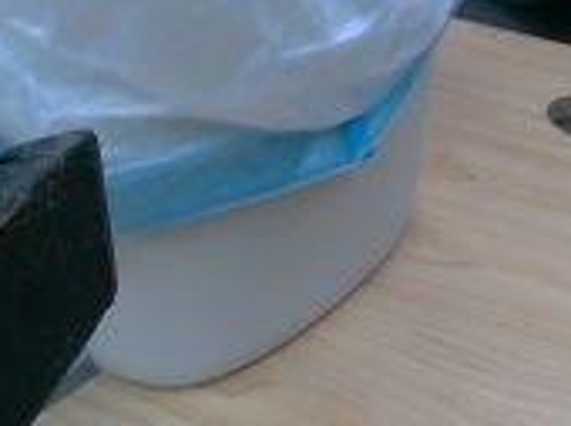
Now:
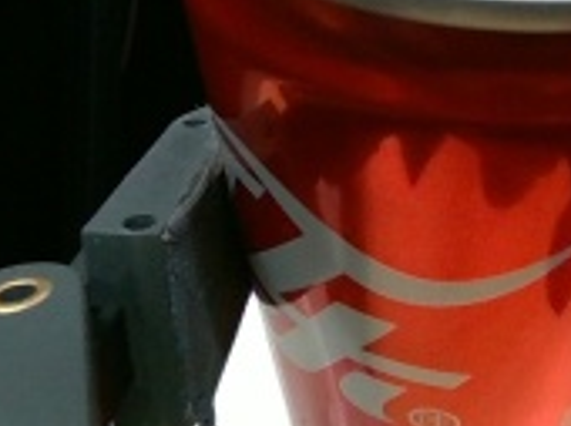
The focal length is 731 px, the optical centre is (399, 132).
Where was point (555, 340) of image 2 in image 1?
out of view
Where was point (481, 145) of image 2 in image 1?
out of view
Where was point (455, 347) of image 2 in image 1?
out of view
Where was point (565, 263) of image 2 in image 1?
out of view
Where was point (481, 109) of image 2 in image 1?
out of view
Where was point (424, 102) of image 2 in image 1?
out of view
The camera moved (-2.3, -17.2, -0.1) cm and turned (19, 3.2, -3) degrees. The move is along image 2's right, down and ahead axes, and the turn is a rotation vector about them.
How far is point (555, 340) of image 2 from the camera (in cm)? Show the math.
Match in image 1: out of view, so can't triangulate
Estimated depth ≈ 7.2 cm
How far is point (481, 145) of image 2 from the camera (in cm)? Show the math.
Match in image 1: out of view, so can't triangulate
Estimated depth ≈ 5.7 cm
